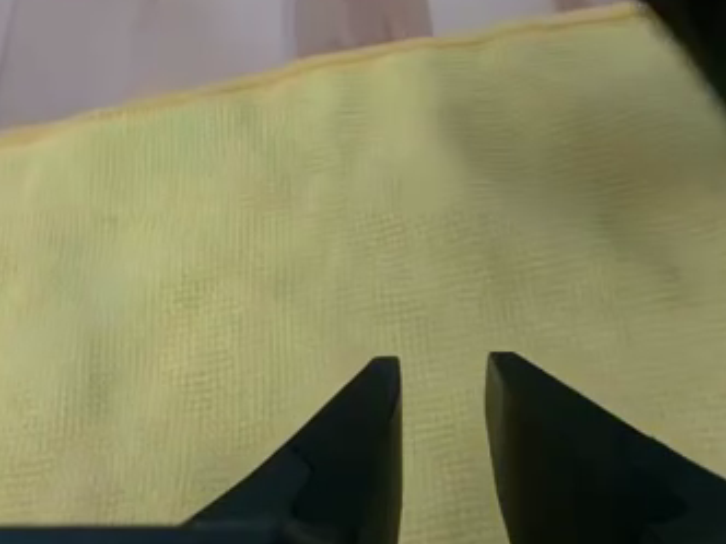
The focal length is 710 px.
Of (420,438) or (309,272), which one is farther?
(309,272)

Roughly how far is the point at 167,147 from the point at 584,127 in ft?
0.358

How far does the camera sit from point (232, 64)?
203 millimetres

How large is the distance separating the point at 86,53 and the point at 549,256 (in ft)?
0.496

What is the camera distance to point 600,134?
0.567ft

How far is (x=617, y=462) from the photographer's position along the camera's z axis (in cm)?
6.9

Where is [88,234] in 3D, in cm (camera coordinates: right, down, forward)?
(-7.0, -1.0, 18.1)

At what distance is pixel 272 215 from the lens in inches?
6.90

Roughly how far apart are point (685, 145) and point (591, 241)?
3.6 centimetres

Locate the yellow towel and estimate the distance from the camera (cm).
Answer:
[106,278], 17.3 cm

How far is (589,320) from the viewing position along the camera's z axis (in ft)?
0.493

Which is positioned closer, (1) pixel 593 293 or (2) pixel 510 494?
(2) pixel 510 494

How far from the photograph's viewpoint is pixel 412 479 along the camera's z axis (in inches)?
5.49

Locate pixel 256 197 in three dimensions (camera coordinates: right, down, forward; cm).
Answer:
(-2.7, -1.9, 17.8)

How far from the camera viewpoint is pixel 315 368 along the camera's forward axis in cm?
15.4

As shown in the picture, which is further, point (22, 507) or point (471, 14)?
point (471, 14)

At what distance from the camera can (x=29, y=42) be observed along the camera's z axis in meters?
0.221

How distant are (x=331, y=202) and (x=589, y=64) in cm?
7.8
